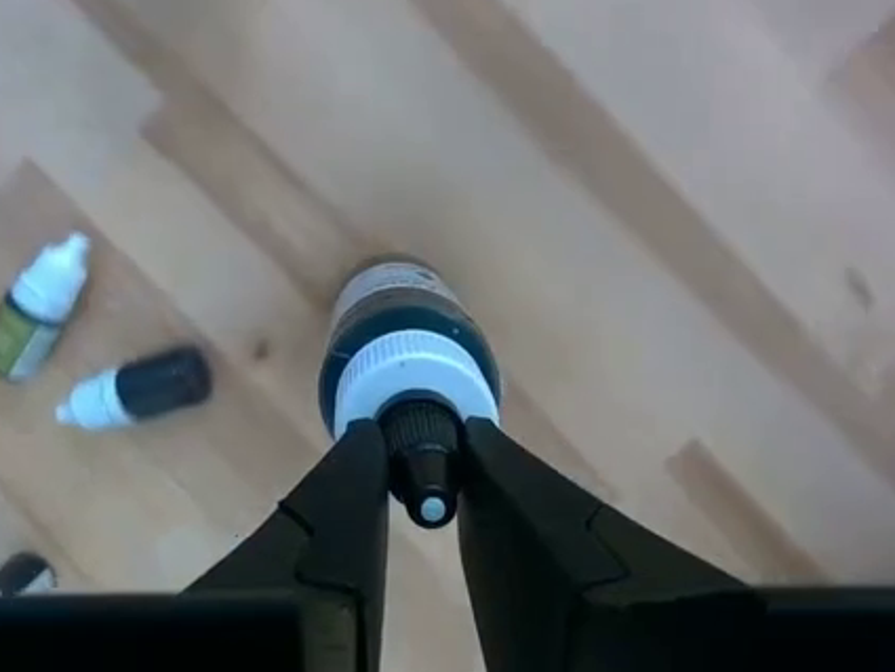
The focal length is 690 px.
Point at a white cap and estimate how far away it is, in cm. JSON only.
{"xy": [93, 409], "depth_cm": 20.6}
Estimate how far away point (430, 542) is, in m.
0.219
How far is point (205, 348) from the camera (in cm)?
21.5
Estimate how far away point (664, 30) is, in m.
0.186
